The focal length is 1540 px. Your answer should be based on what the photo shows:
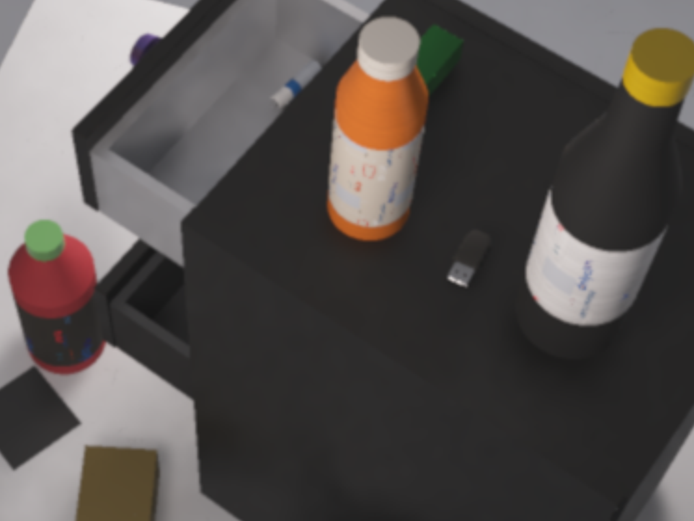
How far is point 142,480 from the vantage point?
3.956ft

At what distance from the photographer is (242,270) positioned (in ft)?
2.924

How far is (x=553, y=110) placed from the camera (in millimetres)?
950

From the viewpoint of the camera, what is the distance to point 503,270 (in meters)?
0.890

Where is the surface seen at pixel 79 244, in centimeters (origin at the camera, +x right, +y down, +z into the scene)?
(-21.4, -1.3, 121.9)

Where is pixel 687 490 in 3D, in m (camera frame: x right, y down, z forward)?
(0.279, 0.189, 1.281)

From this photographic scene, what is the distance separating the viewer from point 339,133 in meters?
0.827

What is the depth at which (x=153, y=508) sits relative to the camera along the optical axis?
1.218 metres

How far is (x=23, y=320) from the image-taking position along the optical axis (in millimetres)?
1242

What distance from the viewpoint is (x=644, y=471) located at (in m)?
0.831

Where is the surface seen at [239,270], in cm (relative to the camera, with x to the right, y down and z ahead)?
(-6.3, 0.6, 89.4)

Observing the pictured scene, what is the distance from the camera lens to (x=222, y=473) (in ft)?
3.881
